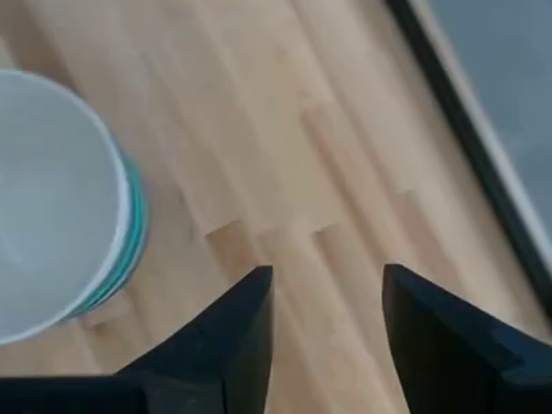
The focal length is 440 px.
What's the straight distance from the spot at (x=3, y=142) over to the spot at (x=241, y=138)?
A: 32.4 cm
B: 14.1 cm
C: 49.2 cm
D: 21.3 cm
D
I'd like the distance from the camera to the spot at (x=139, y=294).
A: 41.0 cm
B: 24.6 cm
A
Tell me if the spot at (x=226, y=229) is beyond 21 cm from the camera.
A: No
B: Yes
B
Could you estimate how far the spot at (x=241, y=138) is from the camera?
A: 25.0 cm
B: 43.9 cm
B
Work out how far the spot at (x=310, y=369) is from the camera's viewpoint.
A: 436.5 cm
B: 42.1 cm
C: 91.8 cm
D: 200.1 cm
B
